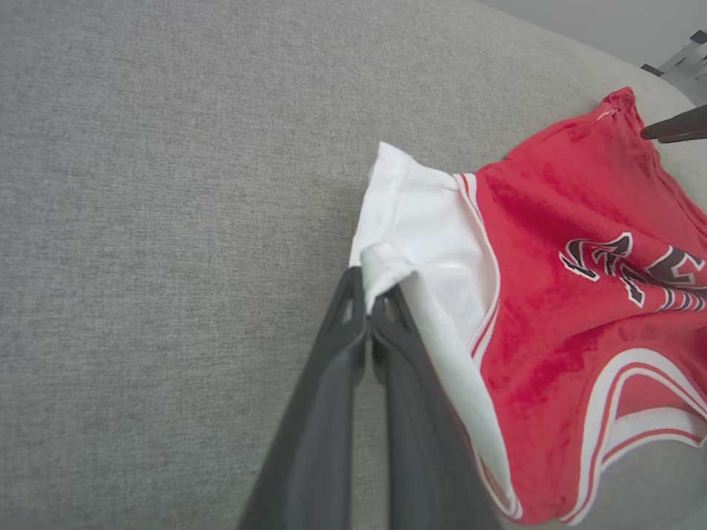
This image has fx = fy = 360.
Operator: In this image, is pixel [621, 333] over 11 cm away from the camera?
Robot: Yes.
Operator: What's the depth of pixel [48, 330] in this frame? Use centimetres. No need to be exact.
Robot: 13 cm.
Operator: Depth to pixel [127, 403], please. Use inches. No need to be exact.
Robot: 5 in.
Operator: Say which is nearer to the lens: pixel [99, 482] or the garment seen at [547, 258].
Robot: Pixel [99, 482].
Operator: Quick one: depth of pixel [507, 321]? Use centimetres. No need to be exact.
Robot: 21 cm.
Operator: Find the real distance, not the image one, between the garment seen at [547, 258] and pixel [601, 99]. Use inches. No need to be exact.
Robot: 10 in.
